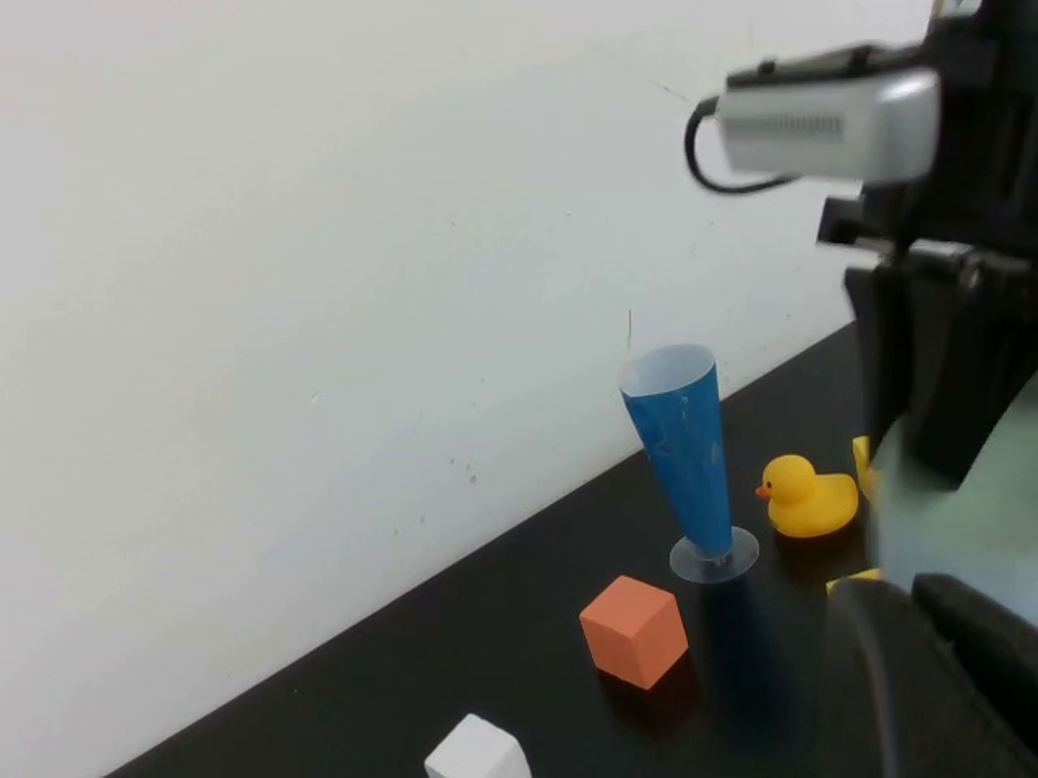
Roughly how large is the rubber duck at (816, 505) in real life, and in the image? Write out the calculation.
Real size ≈ 5.4 cm
Opposite edges: (763, 484), (852, 519)
Size in pixels = sqrt((852 - 763)^2 + (519 - 484)^2) = 96 px
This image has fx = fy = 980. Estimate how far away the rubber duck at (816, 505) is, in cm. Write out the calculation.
Distance = focal length * real size / size in pixels = 980 * 5.4 / 96 = 55.1 cm
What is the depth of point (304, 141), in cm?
56.3
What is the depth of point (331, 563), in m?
0.634
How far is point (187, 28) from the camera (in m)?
0.516
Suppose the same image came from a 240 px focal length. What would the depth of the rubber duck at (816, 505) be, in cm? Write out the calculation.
Distance = focal length * real size / size in pixels = 240 * 5.4 / 96 = 13.5 cm
